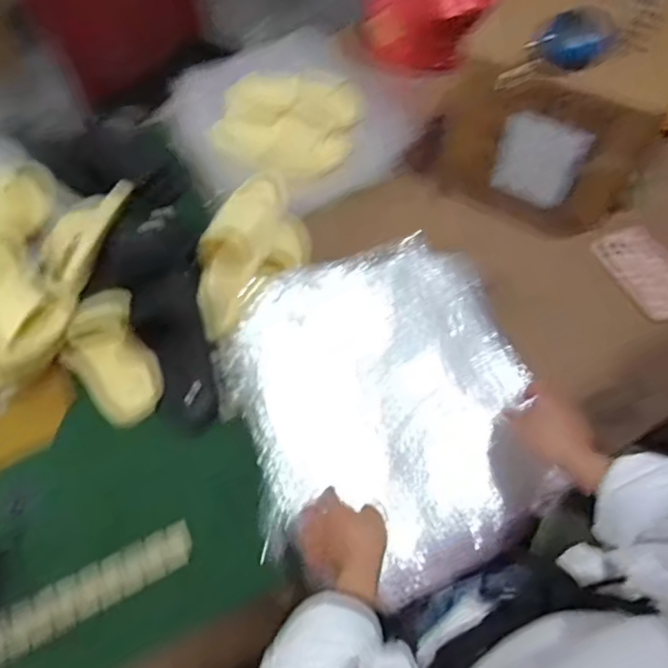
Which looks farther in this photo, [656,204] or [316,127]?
[656,204]

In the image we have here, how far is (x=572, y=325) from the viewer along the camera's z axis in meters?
0.78

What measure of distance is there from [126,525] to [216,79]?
801 mm

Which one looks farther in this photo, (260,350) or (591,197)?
(591,197)

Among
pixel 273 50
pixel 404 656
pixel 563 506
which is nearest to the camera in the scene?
pixel 404 656

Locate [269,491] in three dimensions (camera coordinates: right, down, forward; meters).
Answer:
(-0.083, 0.201, 0.661)

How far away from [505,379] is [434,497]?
0.598ft

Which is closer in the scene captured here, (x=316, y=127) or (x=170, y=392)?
(x=170, y=392)

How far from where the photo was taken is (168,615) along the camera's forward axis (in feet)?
2.12

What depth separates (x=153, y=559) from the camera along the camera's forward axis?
665 millimetres

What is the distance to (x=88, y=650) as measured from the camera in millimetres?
623

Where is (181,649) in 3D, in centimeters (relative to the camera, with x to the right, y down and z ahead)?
(-18.7, 38.7, 63.3)

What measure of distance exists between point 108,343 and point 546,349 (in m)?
0.67

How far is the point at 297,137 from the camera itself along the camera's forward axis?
2.903 feet

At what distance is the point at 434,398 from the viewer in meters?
0.68

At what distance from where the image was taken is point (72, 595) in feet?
2.13

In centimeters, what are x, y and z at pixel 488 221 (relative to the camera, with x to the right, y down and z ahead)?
(25.1, -18.4, 84.1)

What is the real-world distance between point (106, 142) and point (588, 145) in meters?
0.75

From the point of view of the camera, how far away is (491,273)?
33.93 inches

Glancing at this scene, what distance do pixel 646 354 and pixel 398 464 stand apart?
379mm

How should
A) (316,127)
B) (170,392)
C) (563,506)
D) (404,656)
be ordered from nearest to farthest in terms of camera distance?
(404,656), (563,506), (170,392), (316,127)

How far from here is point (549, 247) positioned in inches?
30.47

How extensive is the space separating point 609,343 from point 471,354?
214 millimetres
